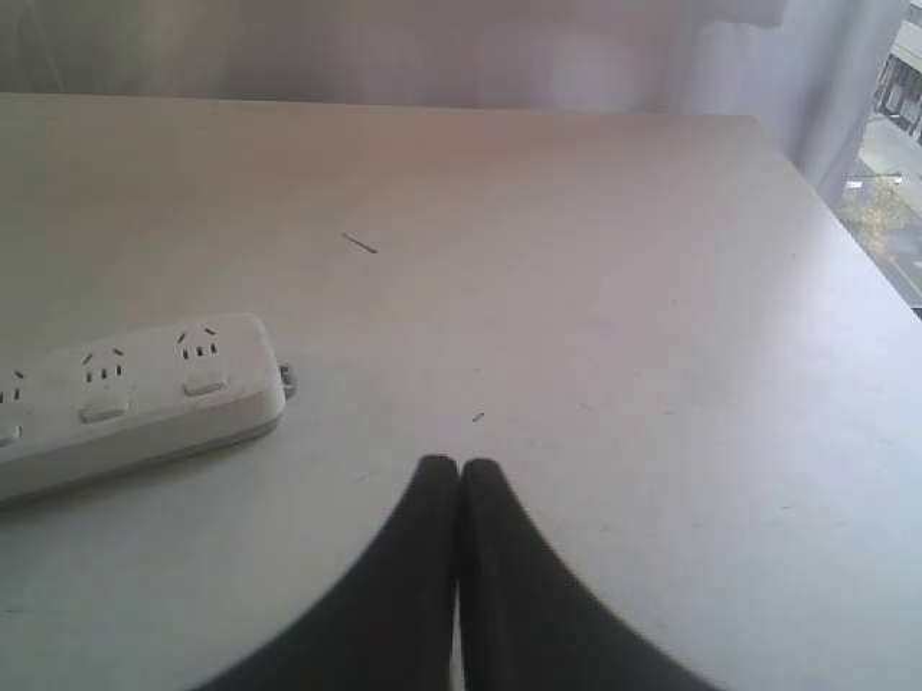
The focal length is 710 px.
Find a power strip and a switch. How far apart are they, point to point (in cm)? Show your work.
Power strip: at (59, 396), depth ≈ 29.8 cm
Switch: at (199, 387), depth ≈ 30.2 cm
Offset in the image plane ≈ 5.6 cm
Depth offset = 30.2 - 29.8 = 0.4 cm
Straight-line distance = √(offset in the image plane² + depth offset²) = √(5.6² + 0.4²) = 5.6 cm
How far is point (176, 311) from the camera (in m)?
0.414
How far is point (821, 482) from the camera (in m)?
0.311
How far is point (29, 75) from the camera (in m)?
0.720
